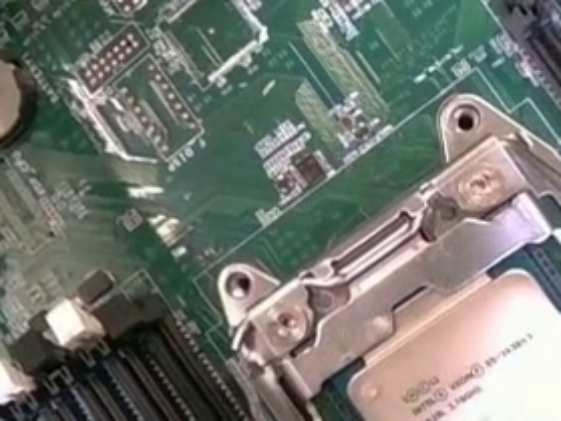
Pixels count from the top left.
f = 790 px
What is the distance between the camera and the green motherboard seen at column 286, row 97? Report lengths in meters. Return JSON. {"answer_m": 0.166}
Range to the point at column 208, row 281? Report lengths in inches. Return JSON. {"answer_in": 6.6}
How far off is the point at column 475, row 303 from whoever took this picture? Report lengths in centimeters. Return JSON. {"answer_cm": 15.0}
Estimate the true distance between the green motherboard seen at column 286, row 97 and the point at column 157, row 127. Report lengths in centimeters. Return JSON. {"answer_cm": 2.8}
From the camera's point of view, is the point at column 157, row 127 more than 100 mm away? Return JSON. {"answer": true}
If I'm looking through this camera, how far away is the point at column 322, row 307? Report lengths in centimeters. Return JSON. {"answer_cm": 16.1}
